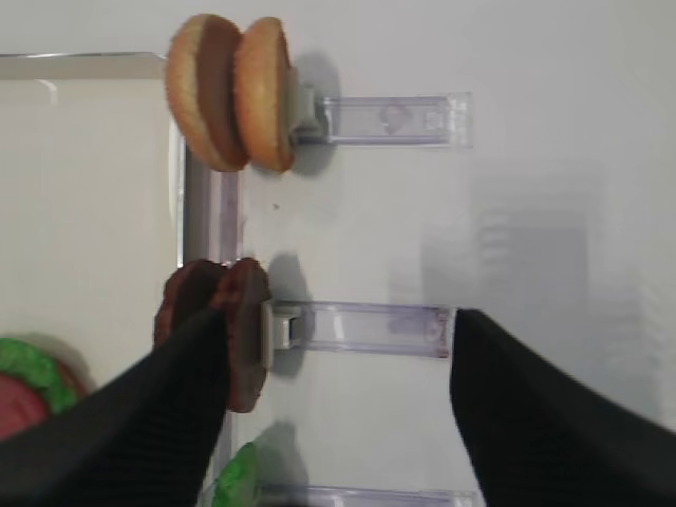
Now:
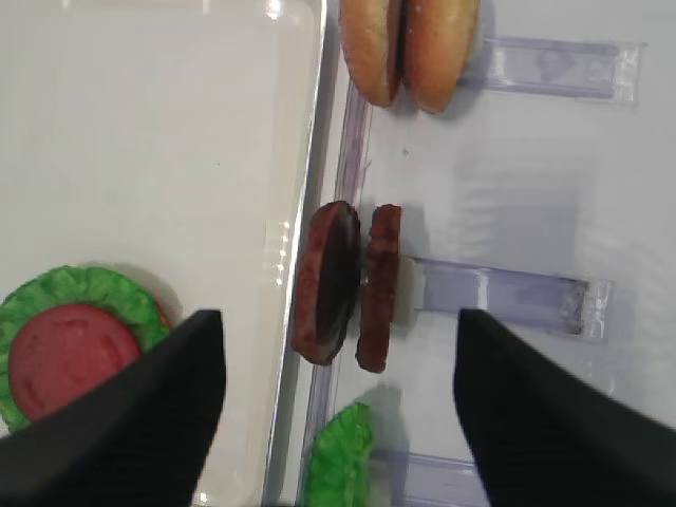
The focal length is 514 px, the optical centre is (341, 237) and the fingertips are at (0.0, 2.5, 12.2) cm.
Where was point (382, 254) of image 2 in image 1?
[222, 305]
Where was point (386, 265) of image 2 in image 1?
[226, 315]
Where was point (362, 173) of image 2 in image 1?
[241, 229]
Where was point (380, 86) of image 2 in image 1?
[214, 157]
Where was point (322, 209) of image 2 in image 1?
[181, 269]
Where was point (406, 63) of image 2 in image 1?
[240, 135]
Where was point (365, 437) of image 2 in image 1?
[257, 476]
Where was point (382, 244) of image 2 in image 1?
[223, 296]
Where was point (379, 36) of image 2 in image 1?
[195, 118]
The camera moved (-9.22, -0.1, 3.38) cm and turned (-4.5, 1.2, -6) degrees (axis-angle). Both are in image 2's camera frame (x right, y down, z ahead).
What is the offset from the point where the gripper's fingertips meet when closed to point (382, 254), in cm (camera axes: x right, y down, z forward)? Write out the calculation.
Same point in image 1: (222, 305)
Lens distortion: small
Without the rotation = (222, 305) rotated by (4.5, -1.2, 6) degrees = (207, 251)
Disparity in x = 207 - 382 = -175 px
Pixels from centre = 207 - 341 = -134 px
Depth = (focal length · move right - pixels from centre · move ahead) / disparity = (514 · (-9.22) - (-134) · 3.38) / (-175) = (-4739.08 - (-452.92)) / (-175) = -4286.16 / (-175) = 24.5 cm
Right of the camera = (x - centre x) · depth / focal length = (382 - 341) · 24.5 / 514 = 2.0 cm
Down from the camera = (y - centre y) · depth / focal length = (254 - 237) · 24.5 / 514 = 0.8 cm
From the fingertips = (right, down, depth) - fingertips = (2.0, 0.8, 24.5) - (0.0, 2.5, 12.2) = (2.0, -1.7, 12.3) cm
Between the fingers? no
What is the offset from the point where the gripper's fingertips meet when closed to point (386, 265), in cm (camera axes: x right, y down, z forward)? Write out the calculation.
Same point in image 1: (226, 315)
Lens distortion: small
Without the rotation = (226, 315) rotated by (4.5, -1.2, 6) degrees = (210, 262)
Disparity in x = 210 - 386 = -176 px
Pixels from centre = 210 - 341 = -131 px
Depth = (focal length · move right - pixels from centre · move ahead) / disparity = (514 · (-9.22) - (-131) · 3.38) / (-176) = (-4739.08 - (-442.78)) / (-176) = -4296.3 / (-176) = 24.4 cm
Right of the camera = (x - centre x) · depth / focal length = (386 - 341) · 24.4 / 514 = 2.1 cm
Down from the camera = (y - centre y) · depth / focal length = (265 - 237) · 24.4 / 514 = 1.3 cm
From the fingertips = (right, down, depth) - fingertips = (2.1, 1.3, 24.4) - (0.0, 2.5, 12.2) = (2.1, -1.2, 12.2) cm
Between the fingers? no
